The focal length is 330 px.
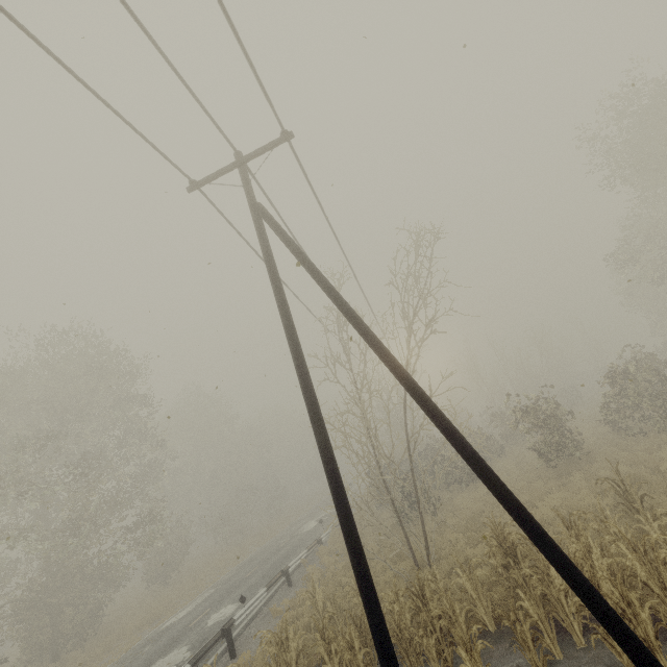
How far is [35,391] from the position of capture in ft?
65.7

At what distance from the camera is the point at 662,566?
19.2 feet

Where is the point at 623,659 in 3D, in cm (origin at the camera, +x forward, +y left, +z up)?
(544, -474, -531)

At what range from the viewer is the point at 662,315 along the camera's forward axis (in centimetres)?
3456

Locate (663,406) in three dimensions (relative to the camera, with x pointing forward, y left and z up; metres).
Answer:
(15.70, -15.53, -3.46)

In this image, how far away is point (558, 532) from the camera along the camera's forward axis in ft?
35.4

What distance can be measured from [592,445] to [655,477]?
22.2 feet

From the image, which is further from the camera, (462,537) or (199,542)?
(199,542)

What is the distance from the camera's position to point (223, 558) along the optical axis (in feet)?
100

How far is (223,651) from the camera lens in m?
11.7

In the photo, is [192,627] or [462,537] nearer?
[462,537]

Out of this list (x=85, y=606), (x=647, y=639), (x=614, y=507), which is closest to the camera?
(x=647, y=639)

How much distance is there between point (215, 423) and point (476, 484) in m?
30.2

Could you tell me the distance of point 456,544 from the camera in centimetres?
1268

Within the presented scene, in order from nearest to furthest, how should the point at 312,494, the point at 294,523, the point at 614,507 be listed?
the point at 614,507, the point at 294,523, the point at 312,494

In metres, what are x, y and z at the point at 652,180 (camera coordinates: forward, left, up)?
(19.53, -18.71, 8.94)

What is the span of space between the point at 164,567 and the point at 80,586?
7.77 meters

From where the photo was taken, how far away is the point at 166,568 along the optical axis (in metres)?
27.8

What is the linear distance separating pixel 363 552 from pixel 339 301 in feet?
14.5

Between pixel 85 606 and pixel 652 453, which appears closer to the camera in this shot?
pixel 652 453

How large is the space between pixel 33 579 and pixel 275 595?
14.5 m
